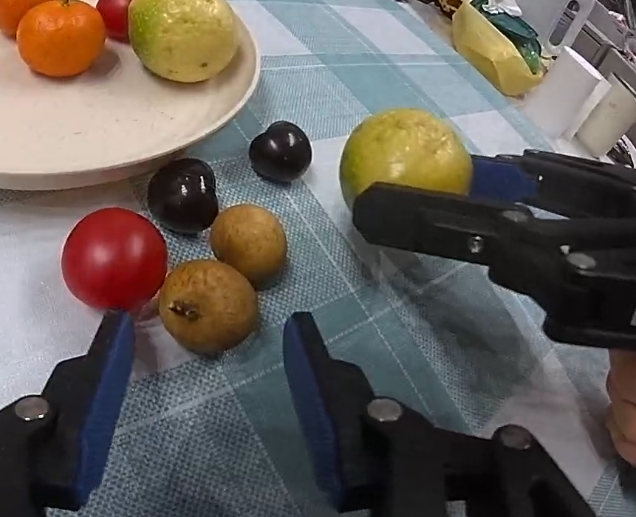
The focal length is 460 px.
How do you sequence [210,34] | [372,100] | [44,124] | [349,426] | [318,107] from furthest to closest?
[372,100]
[318,107]
[210,34]
[44,124]
[349,426]

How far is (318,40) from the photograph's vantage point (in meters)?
0.288

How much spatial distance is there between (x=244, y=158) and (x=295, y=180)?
24 mm

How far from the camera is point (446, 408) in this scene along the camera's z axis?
16.0 centimetres

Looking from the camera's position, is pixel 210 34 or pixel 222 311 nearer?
pixel 222 311

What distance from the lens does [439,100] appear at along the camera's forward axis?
310 millimetres

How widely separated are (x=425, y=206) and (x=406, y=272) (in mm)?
70

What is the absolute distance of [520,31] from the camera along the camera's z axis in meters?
0.687

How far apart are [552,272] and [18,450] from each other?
116mm

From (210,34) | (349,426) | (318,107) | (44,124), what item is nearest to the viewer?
(349,426)

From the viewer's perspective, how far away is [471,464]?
0.253ft

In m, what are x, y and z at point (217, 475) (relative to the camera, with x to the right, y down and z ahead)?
(-0.026, 0.064, 0.120)

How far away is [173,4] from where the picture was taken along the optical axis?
164 mm

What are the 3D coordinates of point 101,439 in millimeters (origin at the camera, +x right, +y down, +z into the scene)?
(-40, 37, 76)

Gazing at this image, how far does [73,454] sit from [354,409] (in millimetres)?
53

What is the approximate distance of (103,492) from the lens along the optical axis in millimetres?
103

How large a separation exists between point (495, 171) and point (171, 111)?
0.142 metres

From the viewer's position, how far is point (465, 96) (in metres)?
0.337

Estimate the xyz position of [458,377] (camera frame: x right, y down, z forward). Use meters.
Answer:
(0.057, 0.047, 0.171)

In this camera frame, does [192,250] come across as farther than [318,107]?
No

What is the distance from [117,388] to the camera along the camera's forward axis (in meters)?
0.091

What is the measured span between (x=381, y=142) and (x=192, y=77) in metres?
0.100

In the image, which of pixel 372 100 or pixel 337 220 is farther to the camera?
pixel 372 100
